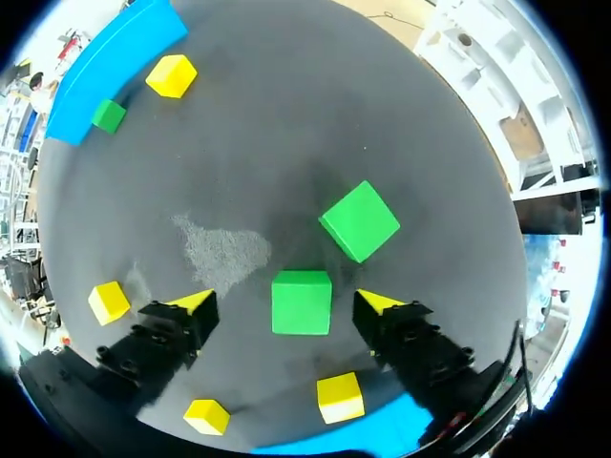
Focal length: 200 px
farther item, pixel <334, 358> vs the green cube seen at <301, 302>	pixel <334, 358>
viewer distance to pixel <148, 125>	132 mm
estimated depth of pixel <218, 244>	124 mm
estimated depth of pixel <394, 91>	116 mm
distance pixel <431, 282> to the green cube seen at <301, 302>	96 mm
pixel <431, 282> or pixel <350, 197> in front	pixel <350, 197>
